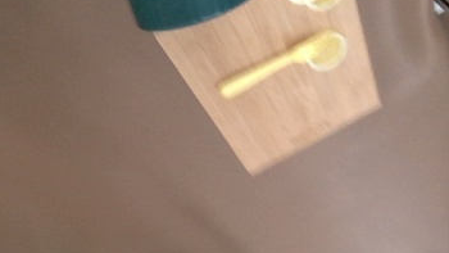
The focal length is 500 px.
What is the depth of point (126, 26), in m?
0.588
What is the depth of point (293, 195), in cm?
95.1
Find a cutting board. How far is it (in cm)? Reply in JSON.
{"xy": [302, 105], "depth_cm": 75.2}
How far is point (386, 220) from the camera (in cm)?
113.8
